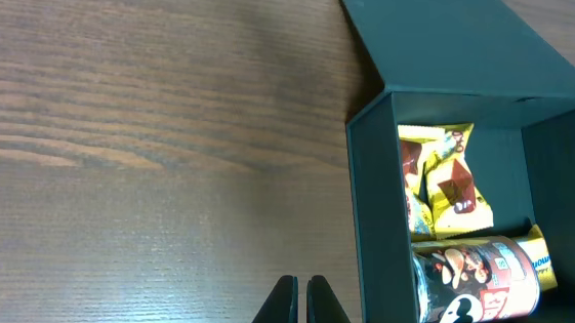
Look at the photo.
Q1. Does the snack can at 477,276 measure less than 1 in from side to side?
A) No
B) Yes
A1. A)

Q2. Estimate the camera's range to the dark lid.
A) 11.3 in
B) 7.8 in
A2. A)

